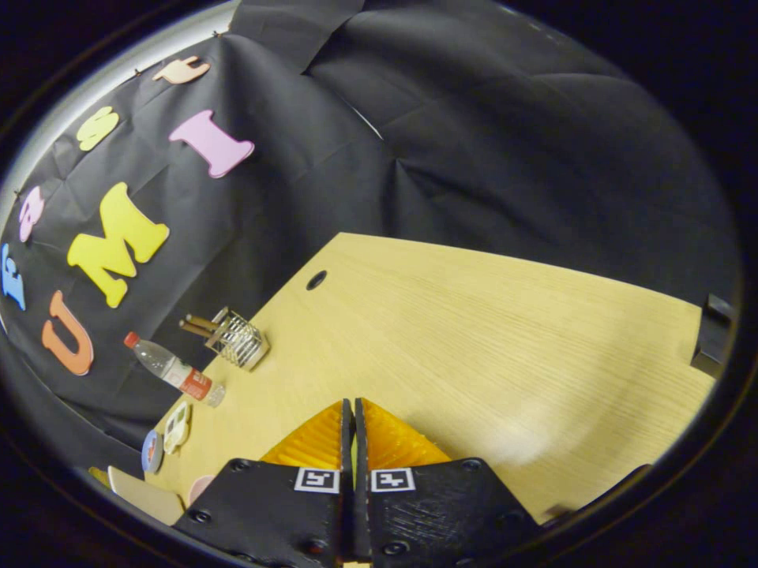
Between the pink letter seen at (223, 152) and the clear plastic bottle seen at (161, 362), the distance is 70 cm.
